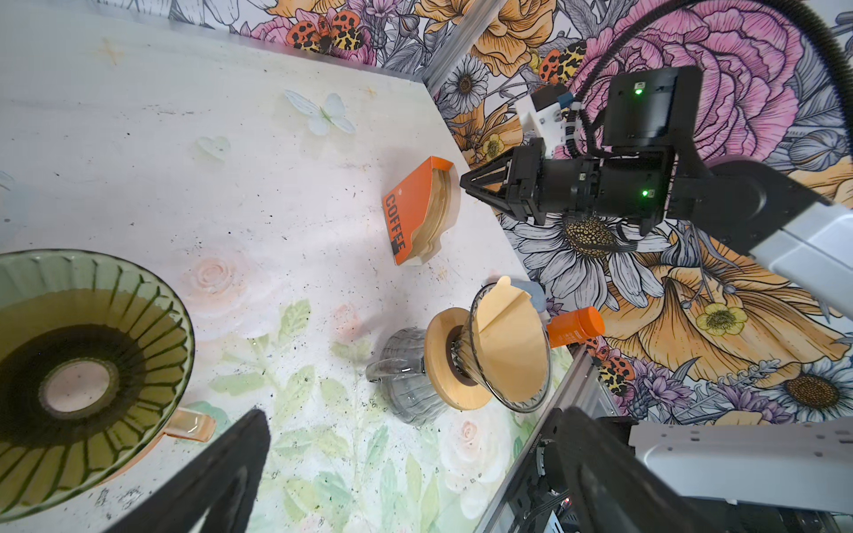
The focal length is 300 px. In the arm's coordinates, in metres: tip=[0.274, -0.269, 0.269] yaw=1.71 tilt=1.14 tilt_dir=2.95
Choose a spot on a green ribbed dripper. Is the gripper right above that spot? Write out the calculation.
Green ribbed dripper: at (83, 351)
Where the gripper would land: (250, 452)
Error right in the picture ≈ -0.117 m
Error up in the picture ≈ 0.045 m
Picture right, in the arm's axes = (cos(yaw), sin(yaw)) = (cos(1.71), sin(1.71)) = (-0.139, 0.990)
Picture up, in the arm's axes = (-sin(yaw), cos(yaw)) = (-0.990, -0.139)
Move = error right · picture right + error up · picture up = -0.117 · (-0.139, 0.990) + 0.045 · (-0.990, -0.139) = (-0.028, -0.122) m
Goal = tip + move = (0.274, -0.269) + (-0.028, -0.122) = (0.246, -0.391) m
Distance to move = √((-0.028)² + (-0.122)²) = 0.125 m
Lined up (within 0.02 m)? 0.125 ≥ 0.02, so no
